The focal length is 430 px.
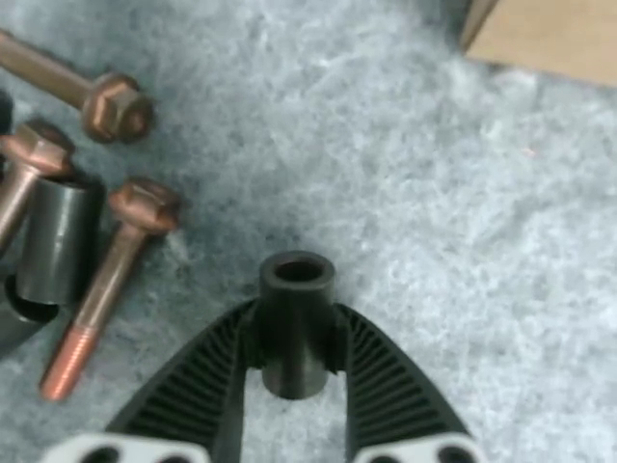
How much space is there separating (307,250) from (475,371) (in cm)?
5.7

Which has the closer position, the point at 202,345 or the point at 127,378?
the point at 202,345

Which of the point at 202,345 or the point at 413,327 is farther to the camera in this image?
the point at 413,327

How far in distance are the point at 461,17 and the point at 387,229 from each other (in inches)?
2.34

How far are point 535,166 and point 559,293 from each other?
34 mm

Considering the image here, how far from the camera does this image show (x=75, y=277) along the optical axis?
0.124 metres

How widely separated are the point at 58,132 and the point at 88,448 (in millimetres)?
96

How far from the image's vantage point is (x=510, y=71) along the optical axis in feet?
0.375

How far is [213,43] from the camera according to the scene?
0.124m

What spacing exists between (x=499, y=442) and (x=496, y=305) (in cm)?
3.8

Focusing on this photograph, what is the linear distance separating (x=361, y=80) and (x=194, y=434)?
95 mm

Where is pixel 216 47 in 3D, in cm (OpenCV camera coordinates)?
(-3.0, -5.2, 12.4)

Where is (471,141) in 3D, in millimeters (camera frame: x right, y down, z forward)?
(41, -24, 117)

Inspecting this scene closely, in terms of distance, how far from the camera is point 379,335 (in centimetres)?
10.5

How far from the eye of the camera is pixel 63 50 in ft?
0.424

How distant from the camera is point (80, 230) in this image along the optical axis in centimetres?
12.3

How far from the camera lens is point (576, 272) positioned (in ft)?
0.378

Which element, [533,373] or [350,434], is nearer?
[350,434]

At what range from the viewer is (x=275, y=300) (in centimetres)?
10.2

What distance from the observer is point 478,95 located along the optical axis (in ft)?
0.381

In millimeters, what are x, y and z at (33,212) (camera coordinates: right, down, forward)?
(-80, -5, 121)
